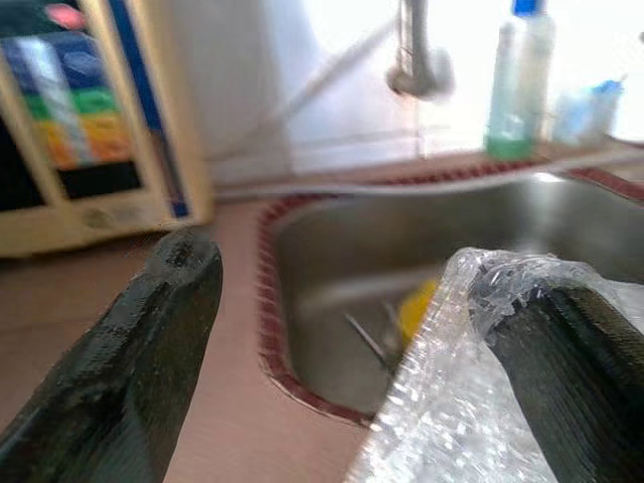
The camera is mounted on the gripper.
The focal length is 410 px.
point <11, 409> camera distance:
24.9 centimeters
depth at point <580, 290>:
7.6 centimeters
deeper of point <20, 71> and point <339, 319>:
point <339, 319>
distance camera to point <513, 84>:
50.1 centimeters
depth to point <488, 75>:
55.1 centimeters
